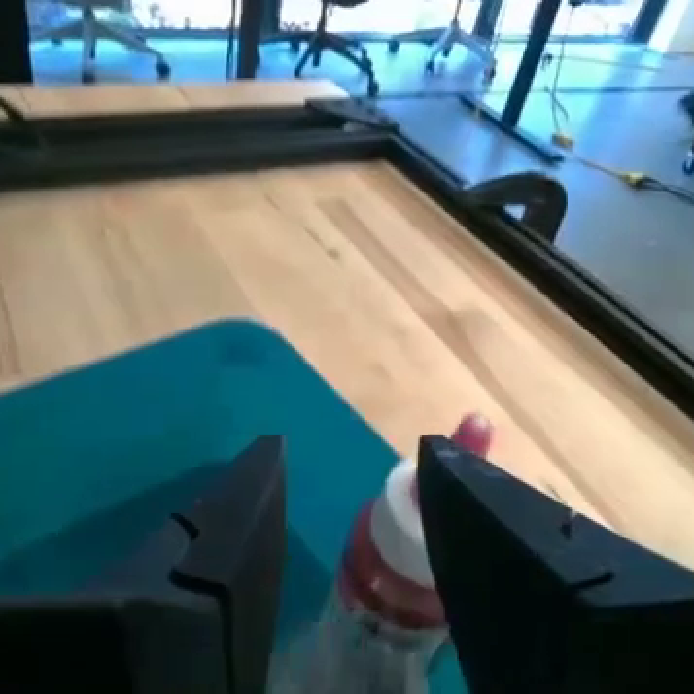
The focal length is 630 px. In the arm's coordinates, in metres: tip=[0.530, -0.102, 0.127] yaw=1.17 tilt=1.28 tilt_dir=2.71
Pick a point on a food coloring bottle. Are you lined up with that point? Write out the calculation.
Food coloring bottle: at (395, 556)
Spot straight below the gripper: below the picture
Error right in the picture ≈ 0.015 m
Error up in the picture ≈ 0.008 m
Picture right, in the arm's axes = (cos(yaw), sin(yaw)) = (cos(1.17), sin(1.17)) = (0.390, 0.921)
Picture up, in the arm's axes = (-sin(yaw), cos(yaw)) = (-0.921, 0.390)
Move = error right × picture right + error up × picture up = 0.015 × (0.390, 0.921) + 0.008 × (-0.921, 0.390) = (-0.002, 0.017) m
Target = tip + move = (0.530, -0.102) + (-0.002, 0.017) = (0.528, -0.085) m
Distance to move = √((-0.002)² + 0.017²) = 0.017 m
Lined up (within 0.02 m)? 0.017 < 0.02, so yes
